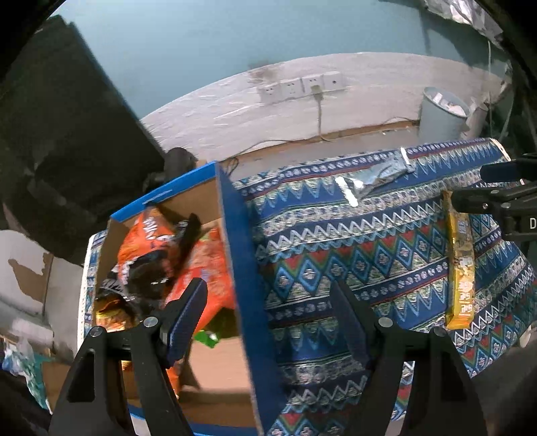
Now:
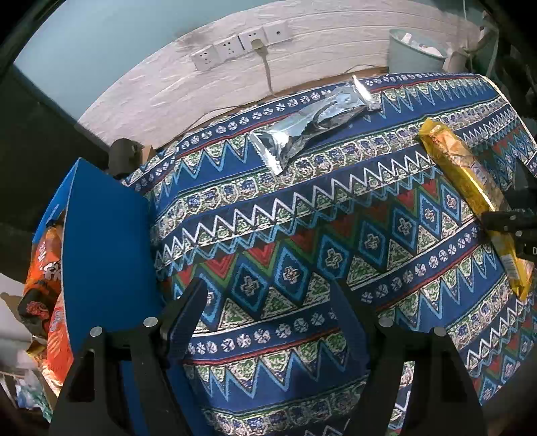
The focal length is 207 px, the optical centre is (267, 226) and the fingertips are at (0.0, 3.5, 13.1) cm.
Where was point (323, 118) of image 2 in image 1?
[384, 175]
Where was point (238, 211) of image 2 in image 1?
[330, 225]
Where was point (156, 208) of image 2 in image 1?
[259, 214]
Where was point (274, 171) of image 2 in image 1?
[351, 204]
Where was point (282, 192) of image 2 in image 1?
[356, 217]
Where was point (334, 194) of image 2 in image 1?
[385, 223]
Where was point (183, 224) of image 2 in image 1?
[292, 228]
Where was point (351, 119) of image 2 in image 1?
[397, 177]
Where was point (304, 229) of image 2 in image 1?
[368, 241]
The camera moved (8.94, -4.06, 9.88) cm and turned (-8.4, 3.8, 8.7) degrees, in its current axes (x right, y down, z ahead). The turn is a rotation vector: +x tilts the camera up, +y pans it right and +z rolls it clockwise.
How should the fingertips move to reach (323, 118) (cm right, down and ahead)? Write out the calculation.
In image 1: (384, 175)
Lens distortion: too large to triangulate
Depth by eye ≈ 16.6 cm
Right of the camera ≈ 5.1 cm
Down from the camera ≈ -9.9 cm
Offset = (right, down, depth) - fingertips = (5.1, -9.9, 16.6) - (0.0, 3.5, 13.1) = (5.1, -13.4, 3.5) cm
Would closing now pinch that exact spot? no
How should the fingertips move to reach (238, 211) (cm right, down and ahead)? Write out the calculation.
In image 1: (330, 225)
Lens distortion: small
Corrected for the turn = (330, 225) rotated by (8.4, -3.8, -8.7) degrees = (313, 186)
Parallax in x = 313 - 238 = 75 px
Pixels from centre = 313 - 267 = 46 px
Depth = (focal length * move right - pixels from centre * move ahead) / parallax = (207 * 8.94 - 46 * 9.88) / 75 = (1850.58 - 454.48) / 75 = 1396.1 / 75 = 18.6 cm
Right of the camera = (x - centre x) * depth / focal length = (238 - 267) * 18.6 / 207 = -2.6 cm
Down from the camera = (y - centre y) * depth / focal length = (211 - 226) * 18.6 / 207 = -1.3 cm
Offset = (right, down, depth) - fingertips = (-2.6, -1.3, 18.6) - (0.0, 3.5, 13.1) = (-2.6, -4.8, 5.5) cm
Would closing now pinch that exact spot? no
